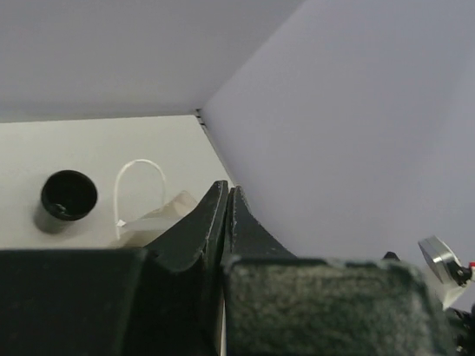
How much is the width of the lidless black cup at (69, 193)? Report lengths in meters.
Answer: 0.116 meters
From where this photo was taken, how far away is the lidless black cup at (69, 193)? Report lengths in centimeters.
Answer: 62.3 centimeters
